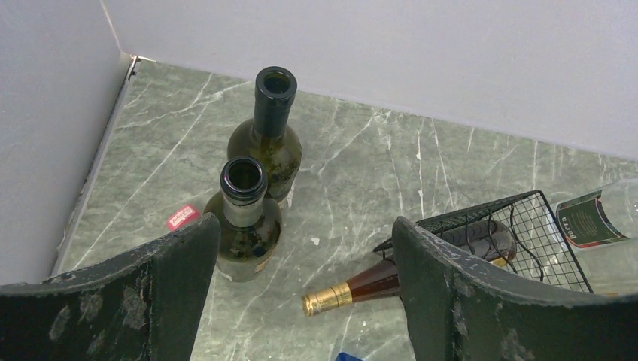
- Where along the depth axis is the surface at (381,150), counting from the camera?
[A] 26 centimeters
[B] 277 centimeters
[C] 58 centimeters
[D] 127 centimeters
- C
- Which one is deeper in the image, the surface at (252,130) or the surface at (356,167)?
[A] the surface at (252,130)
[B] the surface at (356,167)
- B
- Distance of the surface at (98,212) from the lens?
[A] 44 centimeters
[B] 82 centimeters
- A
